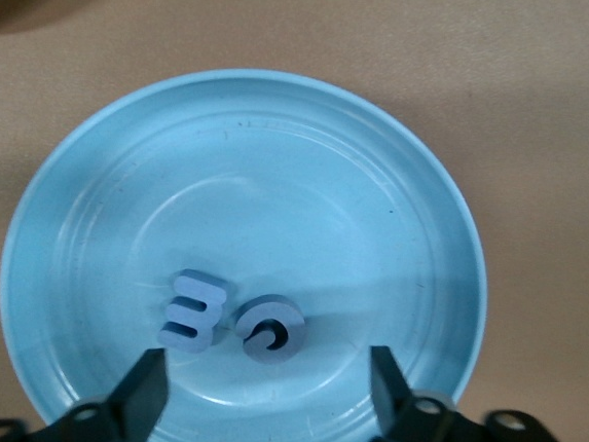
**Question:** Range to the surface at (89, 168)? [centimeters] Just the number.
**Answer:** 15

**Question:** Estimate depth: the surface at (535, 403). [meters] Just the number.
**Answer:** 0.21

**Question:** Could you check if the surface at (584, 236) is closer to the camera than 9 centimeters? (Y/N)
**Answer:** N

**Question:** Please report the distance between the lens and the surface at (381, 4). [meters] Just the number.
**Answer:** 0.16

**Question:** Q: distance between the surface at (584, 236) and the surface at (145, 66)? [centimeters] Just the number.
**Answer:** 21

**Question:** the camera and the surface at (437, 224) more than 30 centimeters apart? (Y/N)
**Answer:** N

